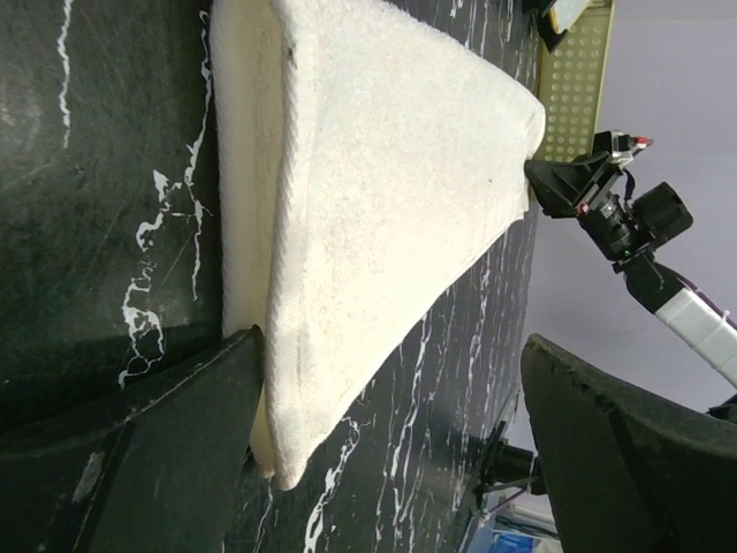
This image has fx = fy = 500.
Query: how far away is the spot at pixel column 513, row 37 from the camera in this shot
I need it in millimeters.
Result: Depth: 468 millimeters.
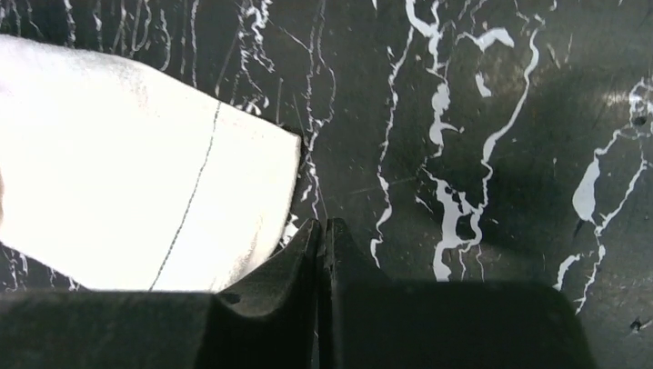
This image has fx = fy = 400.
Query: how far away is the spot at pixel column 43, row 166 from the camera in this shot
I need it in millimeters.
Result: Depth: 361 millimeters.
